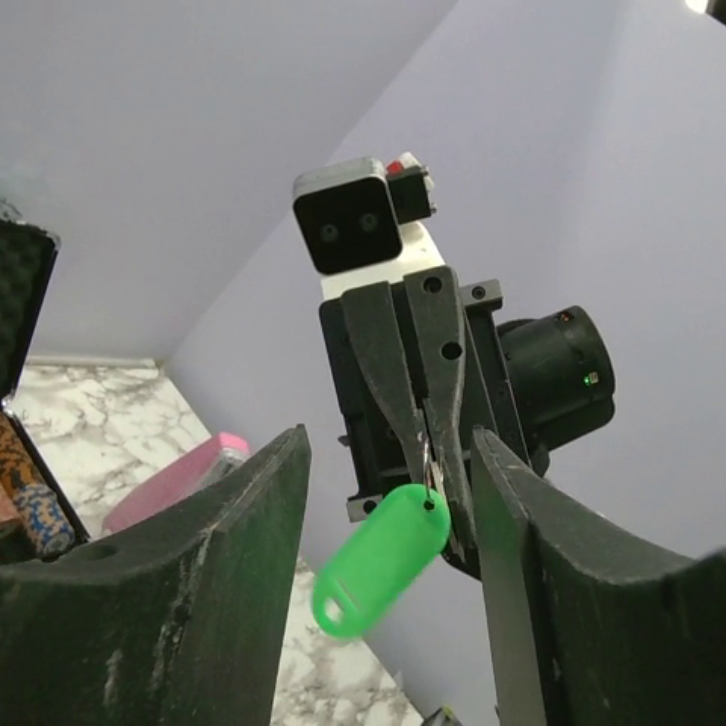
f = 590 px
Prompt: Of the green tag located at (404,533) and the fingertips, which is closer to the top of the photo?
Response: the fingertips

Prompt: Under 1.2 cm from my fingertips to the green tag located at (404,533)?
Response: no

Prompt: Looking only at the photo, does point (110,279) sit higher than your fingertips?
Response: yes

